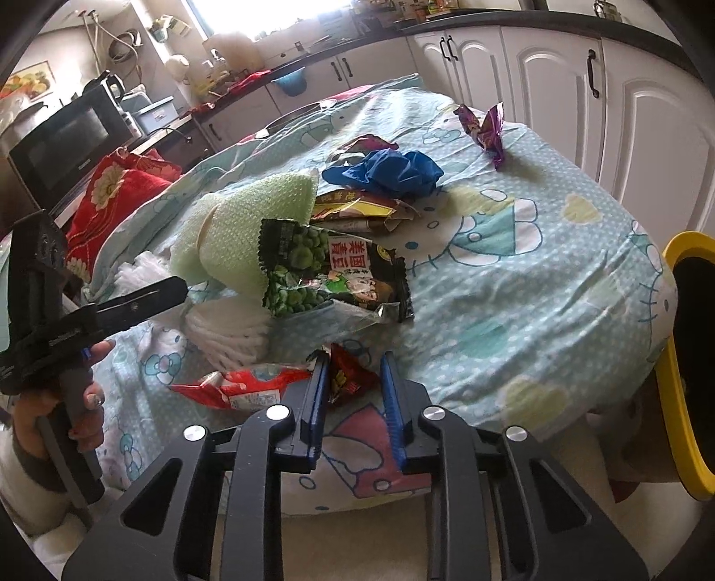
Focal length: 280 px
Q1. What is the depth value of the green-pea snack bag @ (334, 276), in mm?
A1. It's 130 millimetres away.

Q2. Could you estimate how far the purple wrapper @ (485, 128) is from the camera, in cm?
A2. 18.4 centimetres.

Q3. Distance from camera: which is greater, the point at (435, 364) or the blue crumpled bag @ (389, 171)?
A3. Probably the blue crumpled bag @ (389, 171).

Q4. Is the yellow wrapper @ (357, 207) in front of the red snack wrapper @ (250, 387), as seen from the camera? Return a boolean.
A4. False

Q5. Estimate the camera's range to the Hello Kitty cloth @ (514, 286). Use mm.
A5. Around 121 millimetres.

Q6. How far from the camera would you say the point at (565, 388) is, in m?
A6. 0.086 metres.

